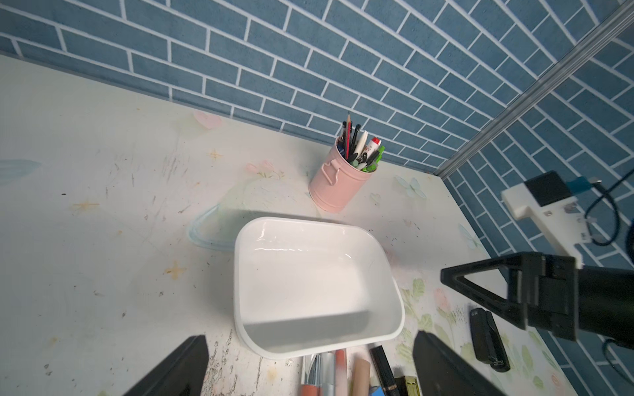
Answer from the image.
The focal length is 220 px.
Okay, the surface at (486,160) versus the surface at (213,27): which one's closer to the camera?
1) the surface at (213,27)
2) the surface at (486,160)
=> 1)
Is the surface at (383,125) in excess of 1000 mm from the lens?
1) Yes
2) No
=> 2)
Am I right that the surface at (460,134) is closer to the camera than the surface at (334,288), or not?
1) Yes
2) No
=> 2)
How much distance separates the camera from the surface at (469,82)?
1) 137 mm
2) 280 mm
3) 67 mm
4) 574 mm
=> 4)
